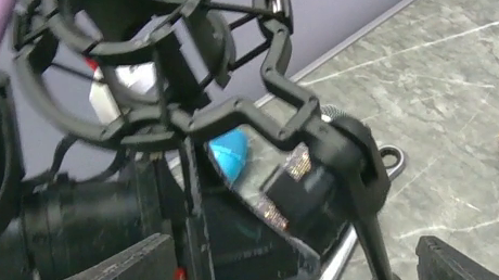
Does the gripper move toward the wrench at x=330, y=277 when it travels right?
Answer:
Yes.
Does 200mm of forward motion undershoot the wrench at x=330, y=277, in terms of where the gripper's fingertips end up?
Answer:
No.
